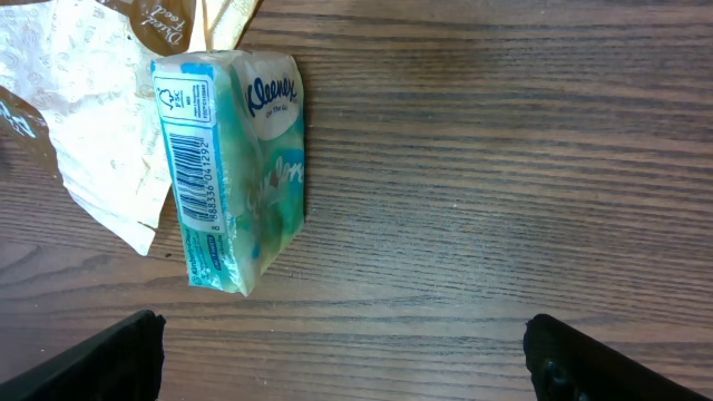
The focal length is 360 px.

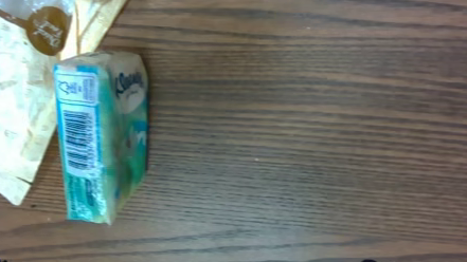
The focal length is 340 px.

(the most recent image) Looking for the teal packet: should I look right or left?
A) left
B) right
A

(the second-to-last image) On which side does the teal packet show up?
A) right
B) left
B

